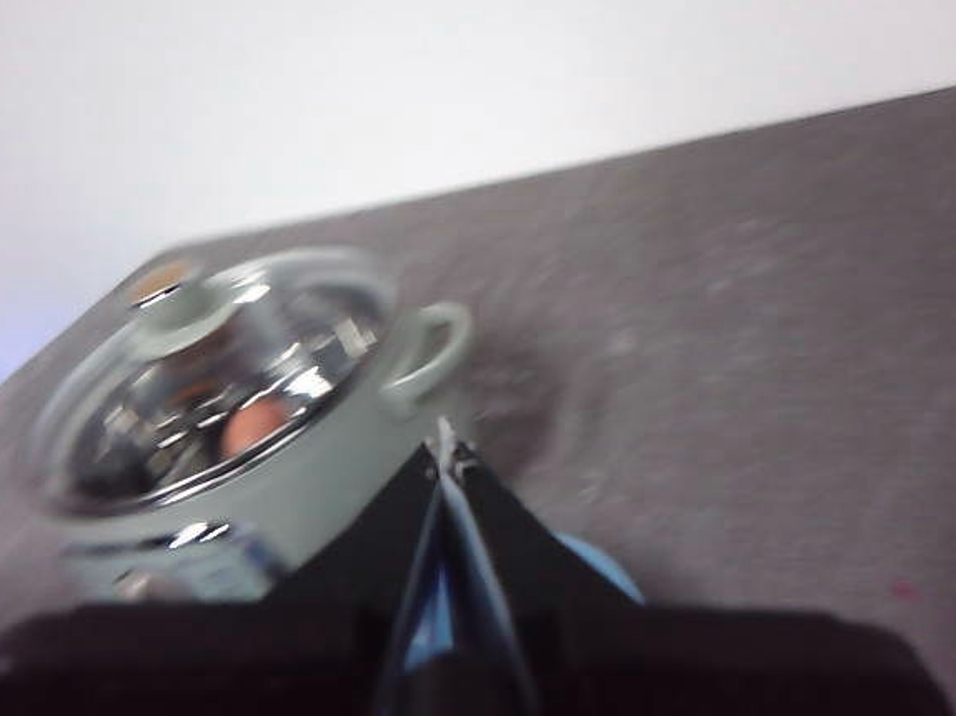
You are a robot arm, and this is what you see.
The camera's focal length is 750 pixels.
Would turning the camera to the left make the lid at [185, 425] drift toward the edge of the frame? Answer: no
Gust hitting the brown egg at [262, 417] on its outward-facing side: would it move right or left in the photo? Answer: right
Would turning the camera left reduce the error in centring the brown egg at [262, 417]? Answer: yes
